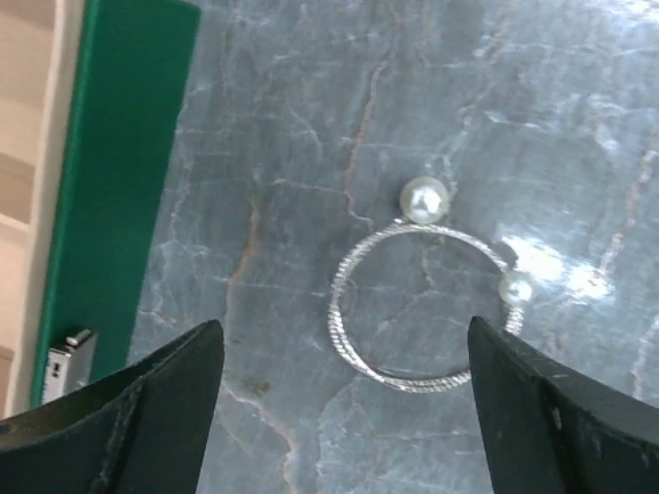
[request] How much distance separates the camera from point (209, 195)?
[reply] 19 centimetres.
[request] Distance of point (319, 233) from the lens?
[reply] 19 centimetres.
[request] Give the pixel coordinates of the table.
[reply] (583, 104)
